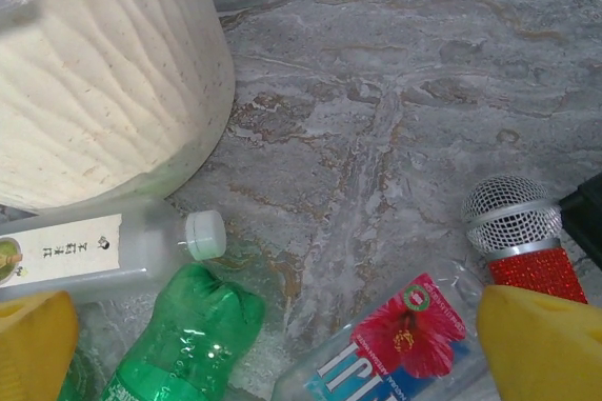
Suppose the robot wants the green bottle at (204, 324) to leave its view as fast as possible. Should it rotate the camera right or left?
right

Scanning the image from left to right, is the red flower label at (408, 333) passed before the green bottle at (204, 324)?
no

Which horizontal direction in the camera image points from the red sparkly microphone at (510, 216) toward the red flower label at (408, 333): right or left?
left

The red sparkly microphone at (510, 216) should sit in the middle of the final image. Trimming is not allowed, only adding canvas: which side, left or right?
right

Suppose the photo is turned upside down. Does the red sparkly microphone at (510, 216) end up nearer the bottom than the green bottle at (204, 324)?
yes

